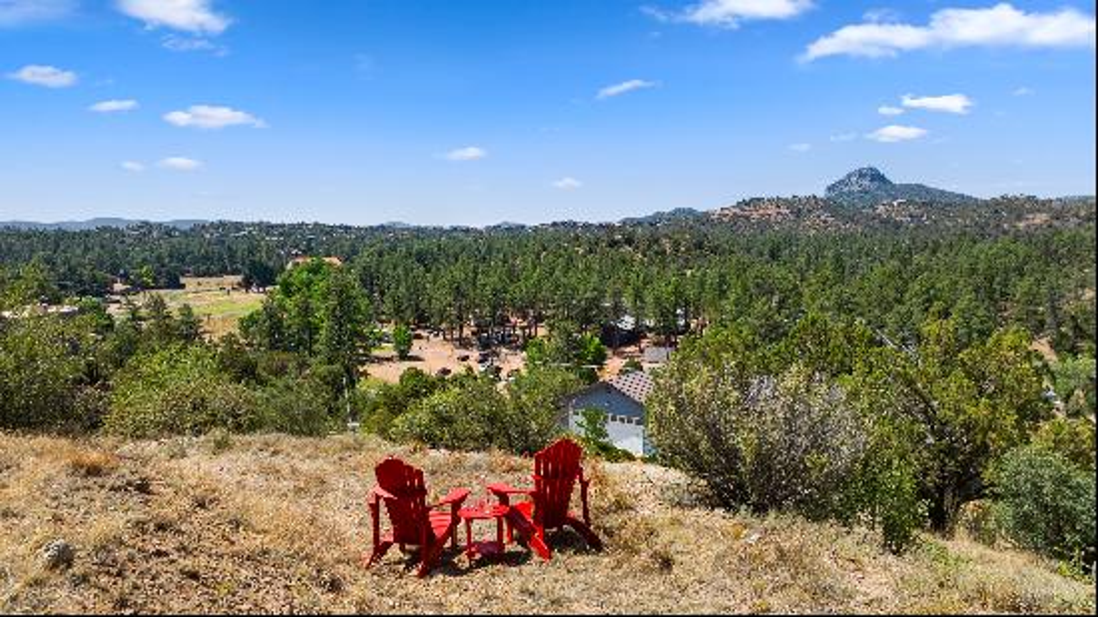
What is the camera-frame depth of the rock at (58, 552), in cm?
771.5
